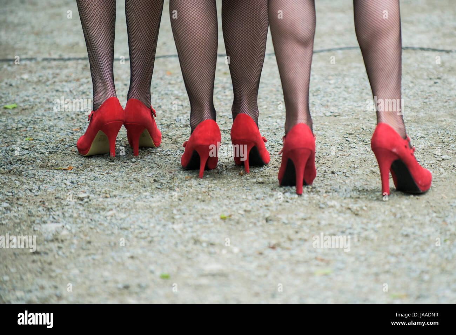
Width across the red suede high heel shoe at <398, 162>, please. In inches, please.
about 3.7 inches
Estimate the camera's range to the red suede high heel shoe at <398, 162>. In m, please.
about 1.569 meters
